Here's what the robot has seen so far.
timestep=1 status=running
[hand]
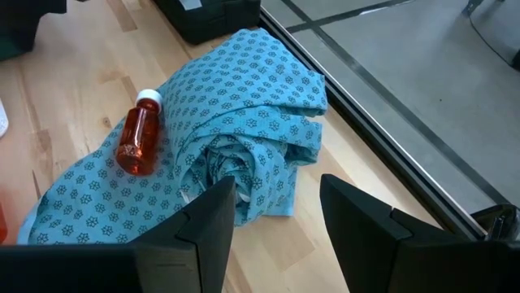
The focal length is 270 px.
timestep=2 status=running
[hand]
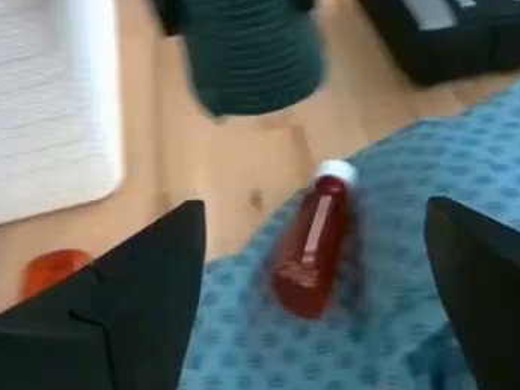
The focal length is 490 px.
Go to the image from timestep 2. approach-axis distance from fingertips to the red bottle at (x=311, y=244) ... 14.8cm.
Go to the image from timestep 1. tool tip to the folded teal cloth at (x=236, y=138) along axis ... 10.5cm.
